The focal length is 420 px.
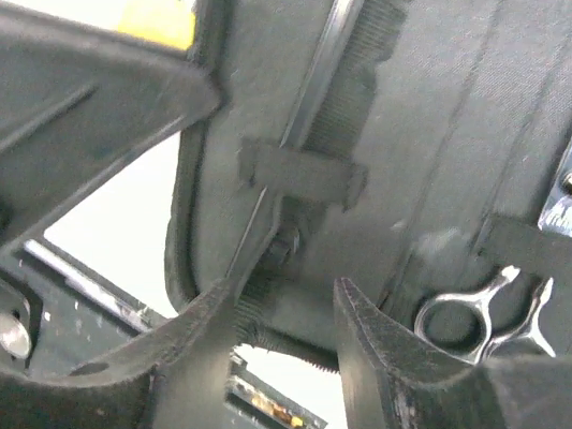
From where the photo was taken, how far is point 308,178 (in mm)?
158

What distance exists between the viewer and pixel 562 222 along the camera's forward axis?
5.26 inches

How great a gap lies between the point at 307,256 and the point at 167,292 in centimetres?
7.4

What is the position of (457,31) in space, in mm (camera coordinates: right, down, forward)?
(53, -57, 131)

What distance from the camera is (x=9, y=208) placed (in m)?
0.127

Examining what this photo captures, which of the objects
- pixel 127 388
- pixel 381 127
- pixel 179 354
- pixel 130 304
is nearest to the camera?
pixel 127 388

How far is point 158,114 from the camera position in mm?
134

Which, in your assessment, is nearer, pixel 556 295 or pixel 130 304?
pixel 556 295

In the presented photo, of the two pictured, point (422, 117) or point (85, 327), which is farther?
point (85, 327)

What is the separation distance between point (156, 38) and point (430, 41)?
0.101 metres

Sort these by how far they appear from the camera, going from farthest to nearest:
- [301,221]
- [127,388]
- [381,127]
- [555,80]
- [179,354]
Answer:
[301,221], [381,127], [555,80], [179,354], [127,388]

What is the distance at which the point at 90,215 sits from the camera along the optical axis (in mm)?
219

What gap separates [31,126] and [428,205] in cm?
12.7

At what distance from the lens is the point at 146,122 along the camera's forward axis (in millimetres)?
133

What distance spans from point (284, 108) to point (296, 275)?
69 mm

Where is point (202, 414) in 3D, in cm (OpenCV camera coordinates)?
(-1.8, 4.3, 9.0)

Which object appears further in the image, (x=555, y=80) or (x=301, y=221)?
(x=301, y=221)

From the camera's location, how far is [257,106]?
0.165 meters

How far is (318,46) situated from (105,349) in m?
0.210

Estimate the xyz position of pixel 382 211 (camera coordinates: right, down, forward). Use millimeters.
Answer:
(36, -1, 158)

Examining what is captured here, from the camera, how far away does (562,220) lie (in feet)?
0.437

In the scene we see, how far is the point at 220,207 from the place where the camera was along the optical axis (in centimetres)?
18.2

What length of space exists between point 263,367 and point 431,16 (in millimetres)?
165
